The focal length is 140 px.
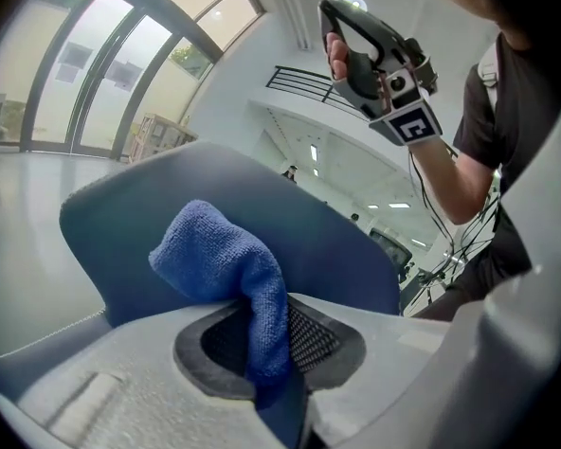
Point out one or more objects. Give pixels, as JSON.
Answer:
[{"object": "cloth", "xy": [223, 259]}]

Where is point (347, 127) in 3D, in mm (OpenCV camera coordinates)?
(1334, -1891, 2370)

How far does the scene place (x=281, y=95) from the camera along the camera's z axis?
2515mm

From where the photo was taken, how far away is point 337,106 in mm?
2428

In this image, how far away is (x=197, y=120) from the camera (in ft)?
6.944

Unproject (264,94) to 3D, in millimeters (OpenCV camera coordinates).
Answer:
(-306, -2998, 2589)

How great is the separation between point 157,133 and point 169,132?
13.0cm

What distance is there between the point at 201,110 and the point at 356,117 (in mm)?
3025

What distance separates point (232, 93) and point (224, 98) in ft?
0.799

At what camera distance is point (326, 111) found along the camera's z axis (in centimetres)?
239.3

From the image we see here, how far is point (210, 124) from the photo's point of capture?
7.883ft

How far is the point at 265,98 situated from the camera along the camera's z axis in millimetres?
2600

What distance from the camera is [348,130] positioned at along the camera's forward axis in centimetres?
237.6

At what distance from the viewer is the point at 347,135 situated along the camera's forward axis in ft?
7.966
